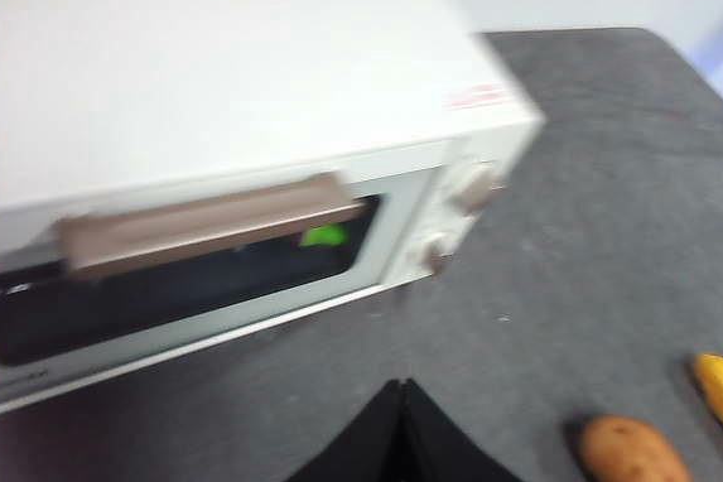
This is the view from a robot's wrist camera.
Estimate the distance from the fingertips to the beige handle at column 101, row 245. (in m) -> 0.179
